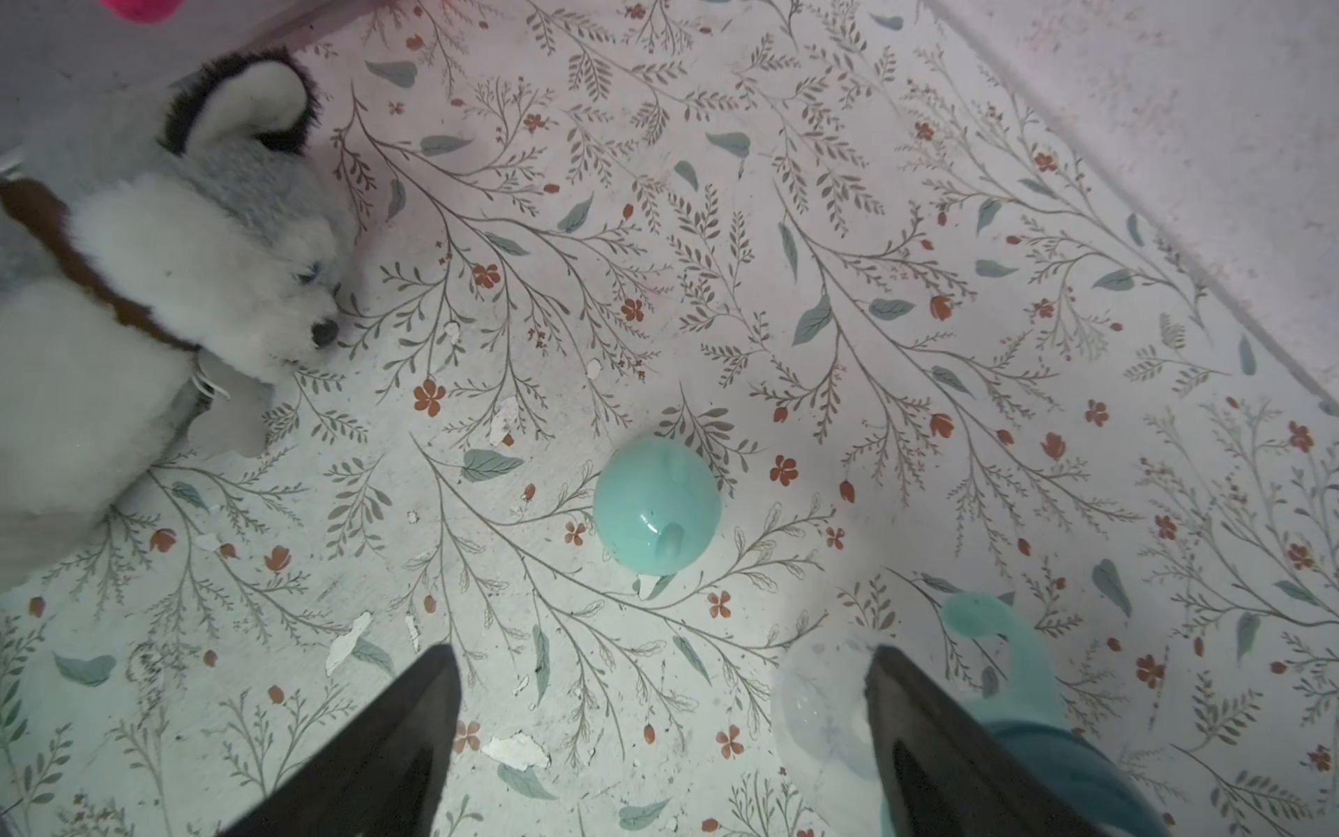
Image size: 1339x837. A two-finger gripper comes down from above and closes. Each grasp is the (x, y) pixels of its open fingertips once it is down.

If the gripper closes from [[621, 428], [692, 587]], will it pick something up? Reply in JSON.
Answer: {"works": true}

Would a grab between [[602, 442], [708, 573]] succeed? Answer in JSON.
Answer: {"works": true}

